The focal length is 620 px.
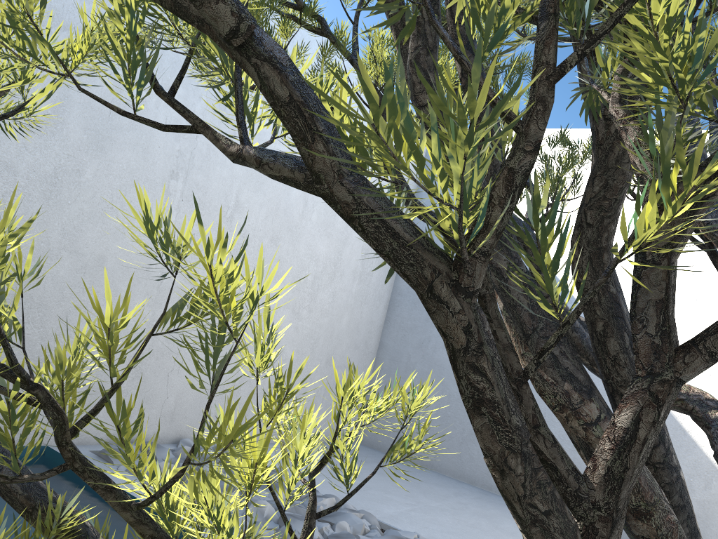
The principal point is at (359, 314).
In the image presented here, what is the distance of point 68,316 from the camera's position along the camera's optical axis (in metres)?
2.98

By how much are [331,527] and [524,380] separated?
2.76 meters

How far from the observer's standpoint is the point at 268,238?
3976 millimetres

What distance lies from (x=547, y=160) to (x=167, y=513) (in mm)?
1002

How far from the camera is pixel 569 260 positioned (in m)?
0.22

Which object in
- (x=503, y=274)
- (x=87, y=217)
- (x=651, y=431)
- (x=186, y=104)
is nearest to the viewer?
(x=651, y=431)

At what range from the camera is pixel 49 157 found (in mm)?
2779

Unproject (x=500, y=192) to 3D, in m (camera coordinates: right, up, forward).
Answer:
(0.05, 0.04, 0.21)

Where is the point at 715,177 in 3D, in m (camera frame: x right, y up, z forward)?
(0.13, 0.05, 0.22)

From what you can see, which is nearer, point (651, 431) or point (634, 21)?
point (634, 21)

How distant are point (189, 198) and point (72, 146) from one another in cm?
70

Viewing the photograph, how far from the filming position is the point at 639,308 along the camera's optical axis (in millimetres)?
234

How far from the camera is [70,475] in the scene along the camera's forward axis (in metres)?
2.82

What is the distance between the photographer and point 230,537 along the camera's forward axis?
31 cm

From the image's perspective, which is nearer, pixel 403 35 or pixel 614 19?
pixel 614 19

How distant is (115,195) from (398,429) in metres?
2.91

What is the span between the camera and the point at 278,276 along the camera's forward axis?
4109 mm

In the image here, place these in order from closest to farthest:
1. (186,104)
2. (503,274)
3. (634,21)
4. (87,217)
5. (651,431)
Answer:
1. (634,21)
2. (651,431)
3. (503,274)
4. (87,217)
5. (186,104)

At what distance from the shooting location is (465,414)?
4730 mm

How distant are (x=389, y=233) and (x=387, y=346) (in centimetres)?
501

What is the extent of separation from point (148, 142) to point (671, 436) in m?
3.56

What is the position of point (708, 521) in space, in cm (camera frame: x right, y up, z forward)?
(212, -126, 376)
